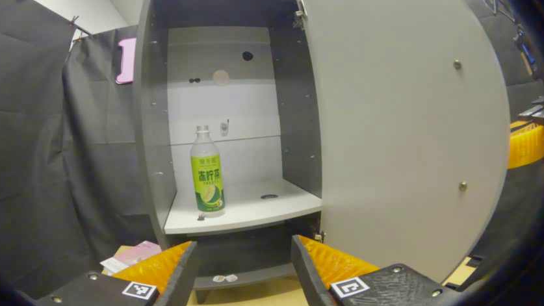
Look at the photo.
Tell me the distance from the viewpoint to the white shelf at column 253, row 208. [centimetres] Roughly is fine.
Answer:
51
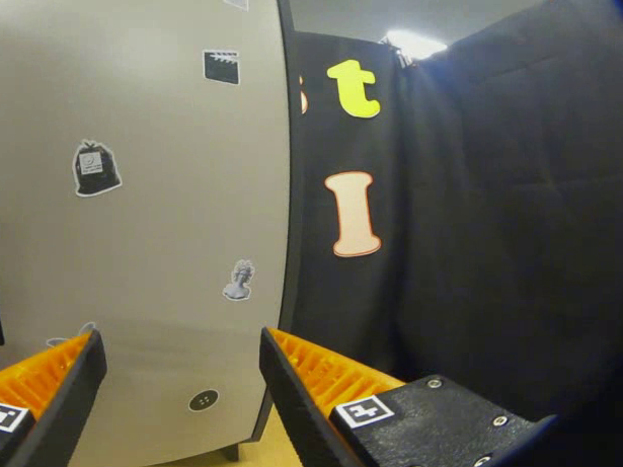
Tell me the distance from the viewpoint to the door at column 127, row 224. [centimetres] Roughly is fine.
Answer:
24
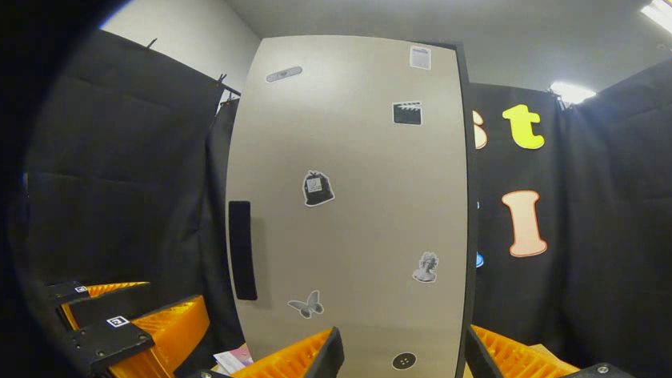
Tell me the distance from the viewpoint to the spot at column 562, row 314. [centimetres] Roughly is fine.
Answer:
62
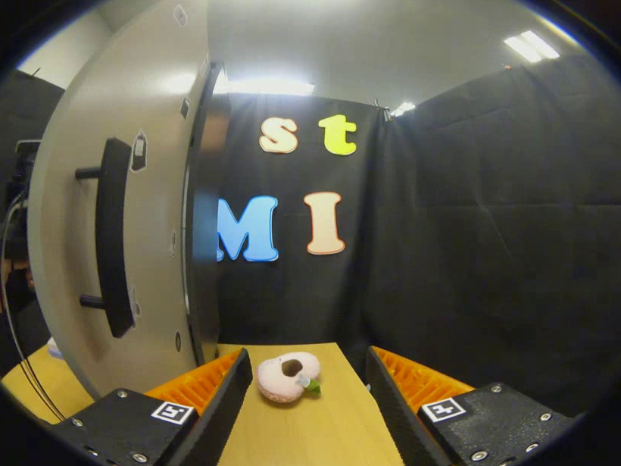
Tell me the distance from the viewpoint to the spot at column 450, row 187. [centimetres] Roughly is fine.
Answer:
80
